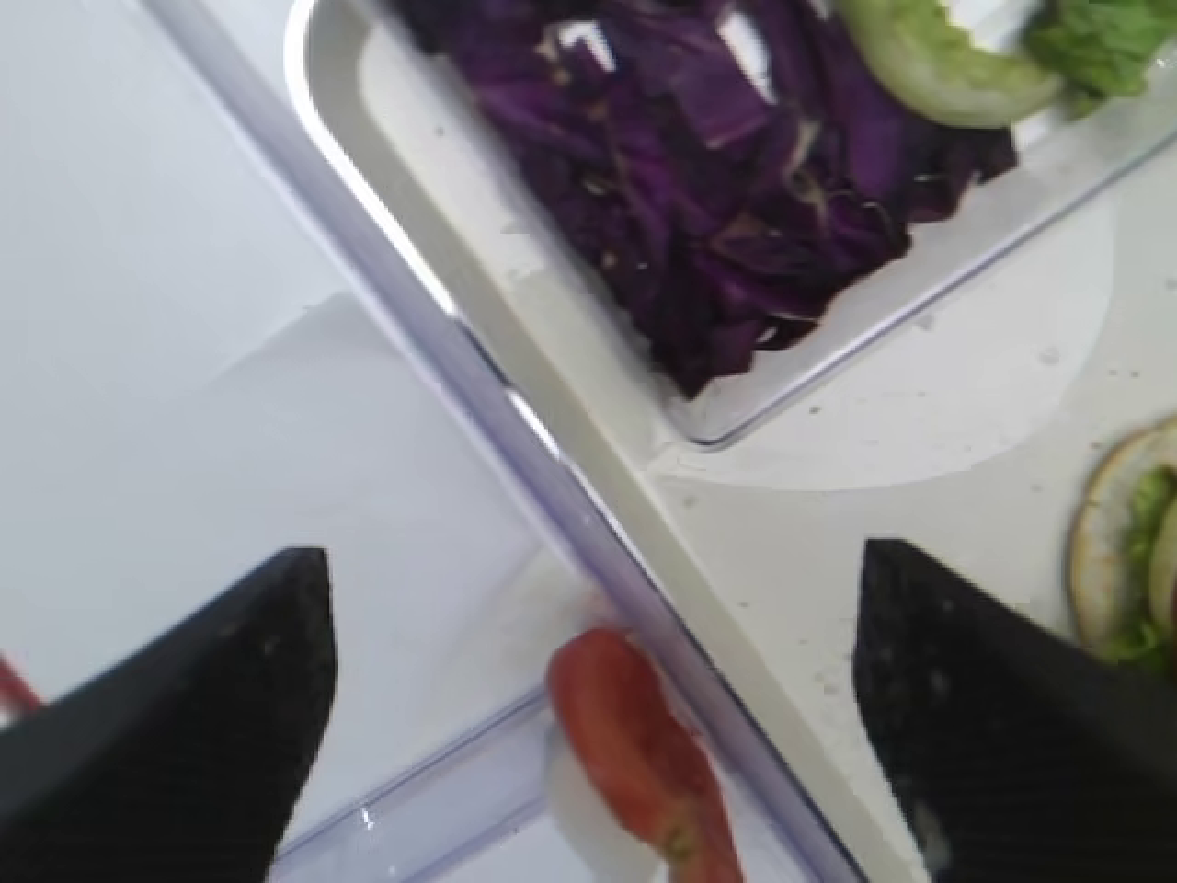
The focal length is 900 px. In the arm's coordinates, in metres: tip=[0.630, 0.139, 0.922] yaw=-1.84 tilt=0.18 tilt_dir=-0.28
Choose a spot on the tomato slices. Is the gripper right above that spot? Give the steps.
Tomato slices: at (635, 755)
Spot straight below the gripper: (589, 410)
Offset right in the image ≈ 0.009 m
Offset up in the image ≈ -0.074 m
Image right, in the arm's axes = (cos(yaw), sin(yaw)) = (cos(-1.84), sin(-1.84)) = (-0.266, -0.964)
Image up, in the arm's axes = (-sin(yaw), cos(yaw)) = (0.964, -0.266)
Move = offset right * image right + offset up * image up = 0.009 * (-0.266, -0.964) + (-0.074) * (0.964, -0.266) = (-0.074, 0.011) m
Goal = tip + move = (0.630, 0.139) + (-0.074, 0.011) = (0.556, 0.150) m
Distance to move = sqrt((-0.074)^2 + 0.011^2) = 0.075 m
Lined up (within 0.02 m)? 0.075 >= 0.02, so no
